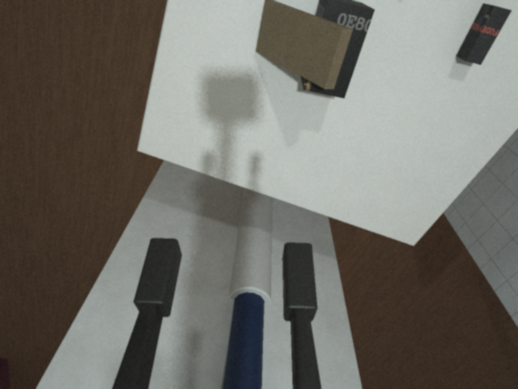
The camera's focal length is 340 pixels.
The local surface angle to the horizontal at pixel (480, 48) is 0°.
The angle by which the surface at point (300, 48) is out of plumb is 37°.
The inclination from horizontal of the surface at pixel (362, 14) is 0°.
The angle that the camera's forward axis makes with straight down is 35°.
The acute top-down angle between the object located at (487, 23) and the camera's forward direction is 9°.
